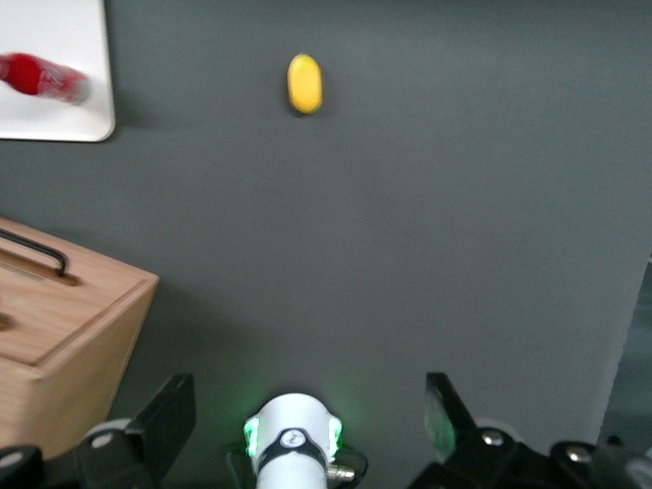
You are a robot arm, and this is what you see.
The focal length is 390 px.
Query: How far apart are the bottle at (41, 77) and pixel (77, 159) in real space, point to point, in inches?
Result: 6.1 inches
Query: How far apart are pixel (454, 116) and pixel (424, 329) in real space, point to point, in inches?
Result: 15.4 inches
Query: How far apart are pixel (252, 327) and pixel (404, 71) in real space, point to point, in inches?
Result: 20.3 inches
Query: How far apart are pixel (415, 337) and pixel (192, 289) in real space, point to point, in inches?
Result: 16.6 inches
Query: Check whether the distance from the camera to the bottle at (41, 77) is below 9 inches.
Result: No
